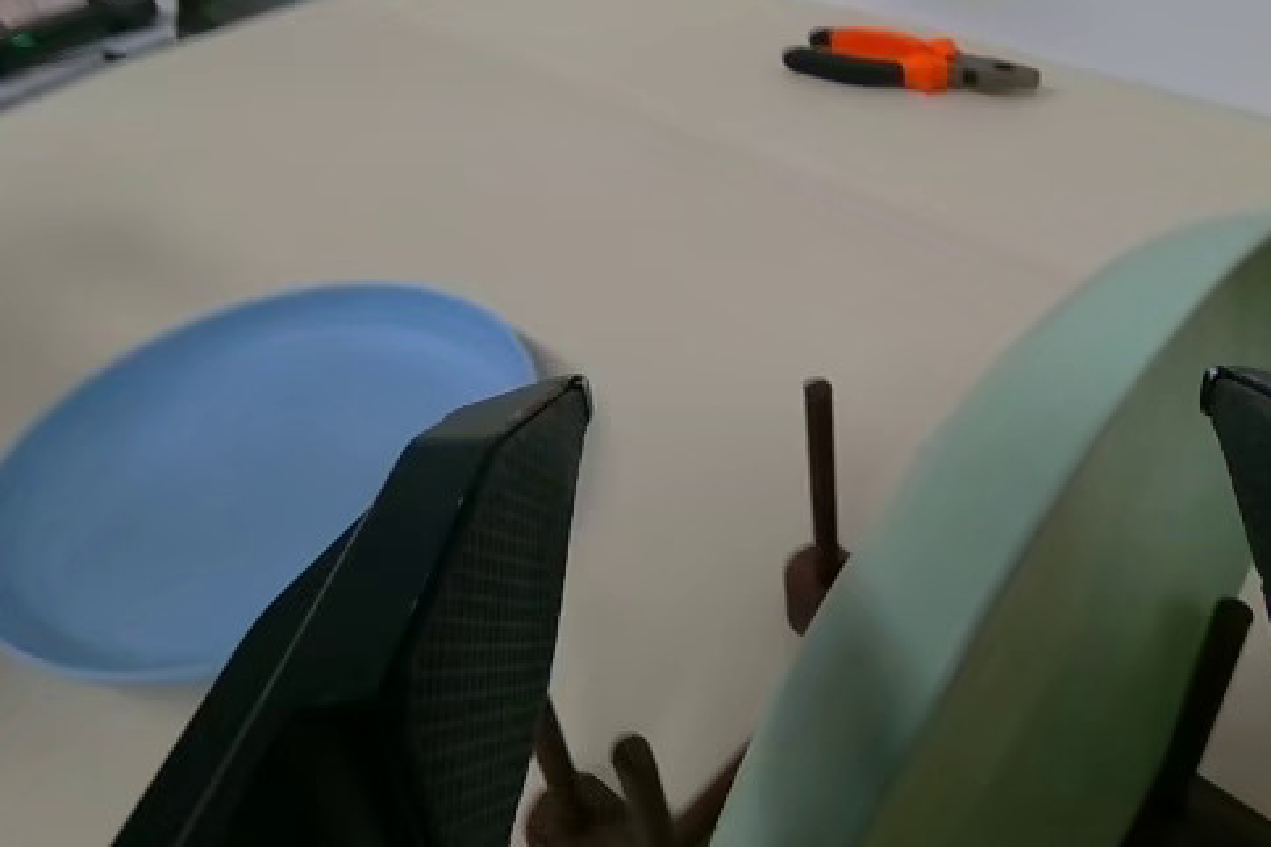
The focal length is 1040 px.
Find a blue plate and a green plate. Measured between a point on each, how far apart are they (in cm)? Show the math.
Blue plate: at (143, 524), depth ≈ 35.8 cm
Green plate: at (914, 682), depth ≈ 9.6 cm
Offset across the image ≈ 23.9 cm
Depth offset = 35.8 - 9.6 = 26.2 cm
Total distance = √(offset across the image² + depth offset²) = √(23.9² + 26.2²) = 35.5 cm
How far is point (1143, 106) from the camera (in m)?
0.566
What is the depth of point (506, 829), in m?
0.078
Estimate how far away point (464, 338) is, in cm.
42.0
